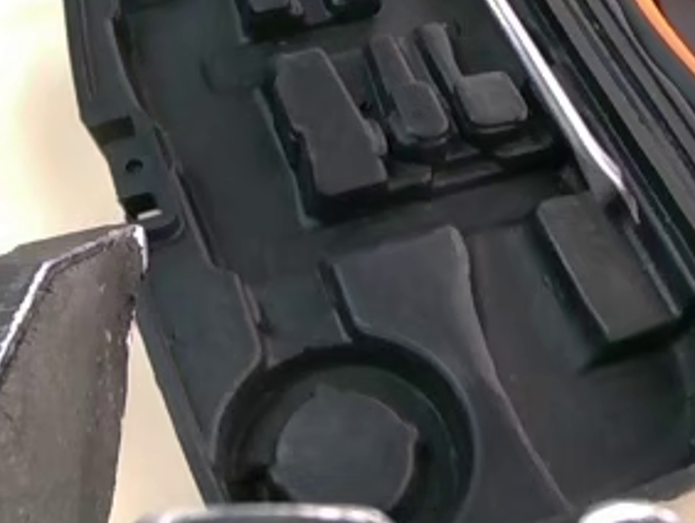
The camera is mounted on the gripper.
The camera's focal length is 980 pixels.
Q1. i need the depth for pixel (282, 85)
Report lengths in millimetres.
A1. 278 millimetres

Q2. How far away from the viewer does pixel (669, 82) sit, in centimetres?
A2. 27.2 centimetres

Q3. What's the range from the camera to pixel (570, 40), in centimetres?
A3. 28.3 centimetres

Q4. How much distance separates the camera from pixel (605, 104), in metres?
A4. 0.273 metres

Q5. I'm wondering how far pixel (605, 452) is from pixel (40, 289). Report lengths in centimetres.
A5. 18.5 centimetres

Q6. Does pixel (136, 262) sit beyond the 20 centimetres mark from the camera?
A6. no

